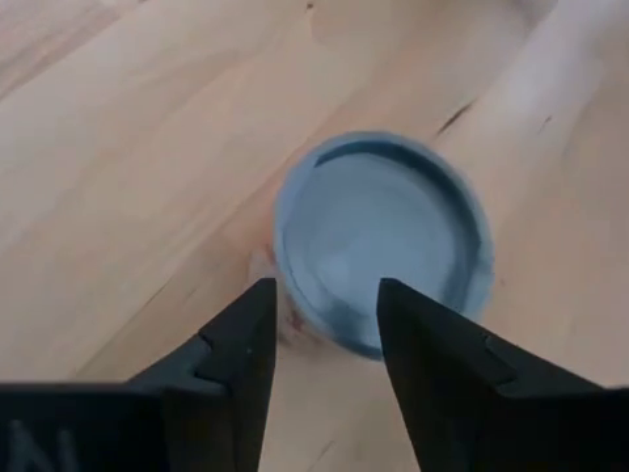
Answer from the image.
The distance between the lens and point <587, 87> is 0.238 metres.
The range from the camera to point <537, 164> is 0.213 metres.
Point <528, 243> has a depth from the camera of 0.198 metres.
